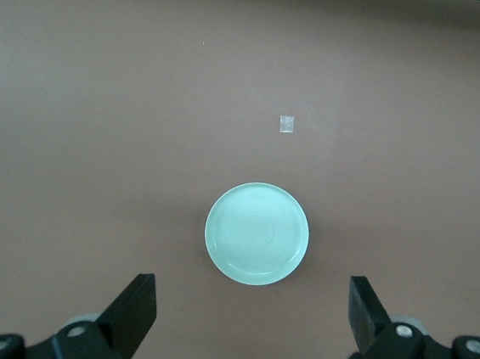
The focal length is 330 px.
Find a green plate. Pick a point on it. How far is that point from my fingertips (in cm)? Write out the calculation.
Where the fingertips would meet: at (253, 283), depth ≈ 16.4 cm
Green plate: at (257, 233), depth ≈ 60.1 cm
Forward = object depth − fingertip depth = 60.1 − 16.4 = 43.7 cm
Right of the fingertips ≈ -2.0 cm
Down from the fingertips ≈ 7.4 cm
Total distance = √(forward² + right² + down²) = √(43.7² + (-2.0)² + 7.4²) = 44.4 cm
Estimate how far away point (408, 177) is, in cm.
59.8
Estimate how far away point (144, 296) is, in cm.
13.8
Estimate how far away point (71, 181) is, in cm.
60.0
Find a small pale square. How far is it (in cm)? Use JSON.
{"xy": [285, 120], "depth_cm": 59.7}
